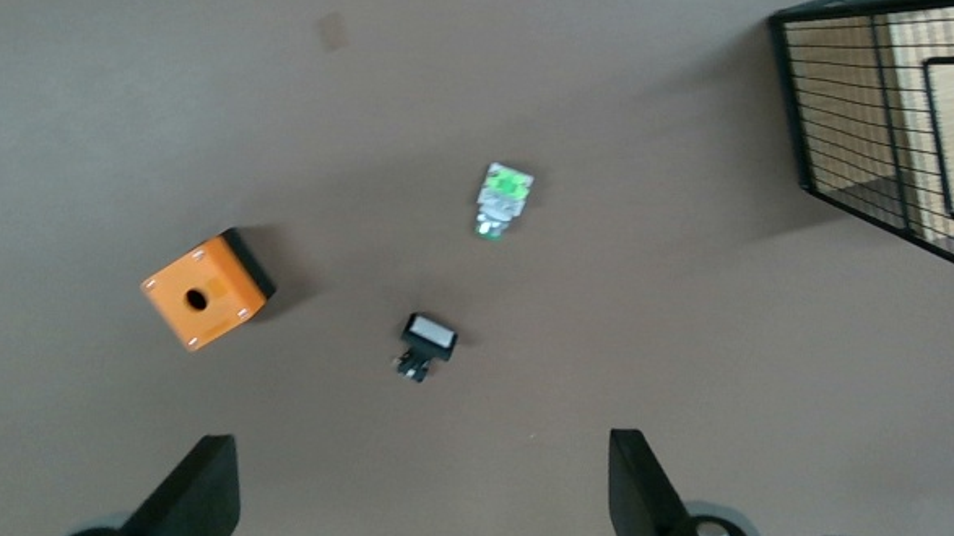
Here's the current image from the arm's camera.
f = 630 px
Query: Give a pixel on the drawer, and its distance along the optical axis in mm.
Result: I can't see the drawer here.
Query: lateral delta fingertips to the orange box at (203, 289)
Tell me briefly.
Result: Maybe 220 millimetres left.
